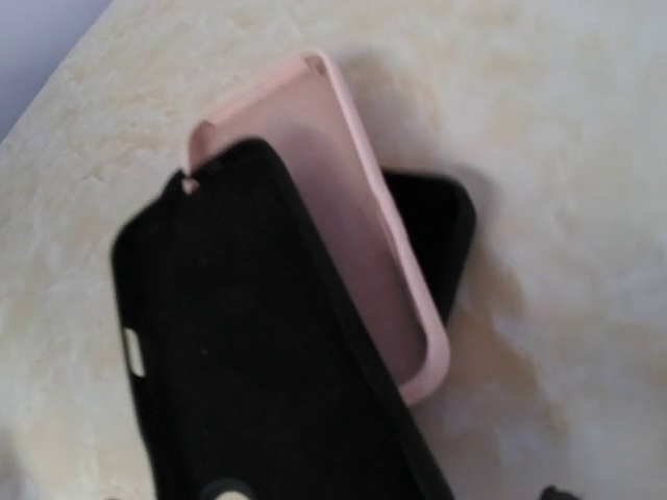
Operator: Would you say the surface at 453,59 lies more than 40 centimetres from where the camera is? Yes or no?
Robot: no
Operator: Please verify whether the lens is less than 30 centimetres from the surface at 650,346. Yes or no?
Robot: yes
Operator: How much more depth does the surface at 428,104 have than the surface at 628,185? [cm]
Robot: 5.4 centimetres
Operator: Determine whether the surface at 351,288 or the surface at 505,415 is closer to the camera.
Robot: the surface at 505,415
